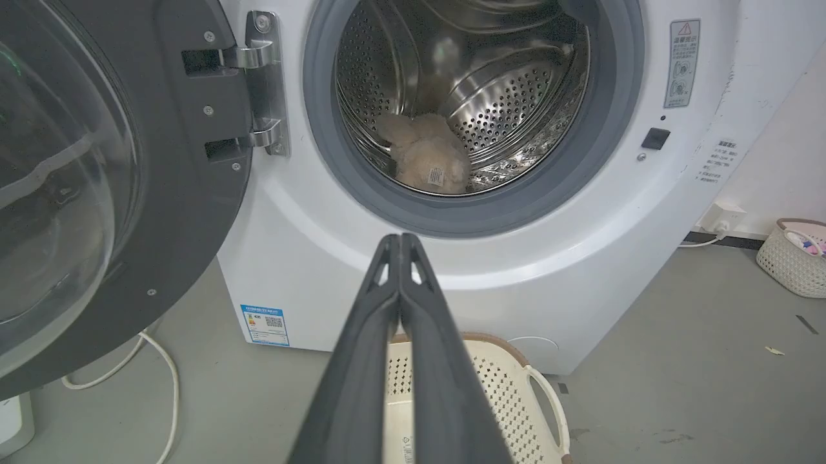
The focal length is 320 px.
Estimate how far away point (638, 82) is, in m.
0.294
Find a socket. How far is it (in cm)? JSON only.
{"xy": [724, 214], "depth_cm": 93.2}
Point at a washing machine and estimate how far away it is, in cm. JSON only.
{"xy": [193, 145], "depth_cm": 26.7}
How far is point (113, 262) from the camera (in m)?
0.268
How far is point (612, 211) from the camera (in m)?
0.382
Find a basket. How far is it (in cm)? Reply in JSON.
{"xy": [506, 372], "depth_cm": 49.0}
